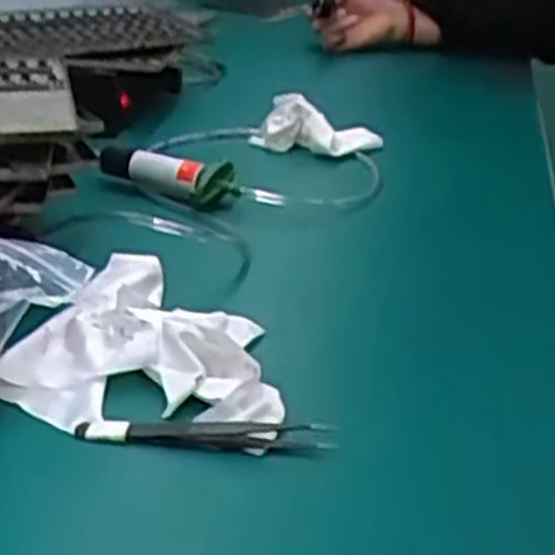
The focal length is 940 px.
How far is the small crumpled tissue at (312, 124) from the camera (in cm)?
85.8
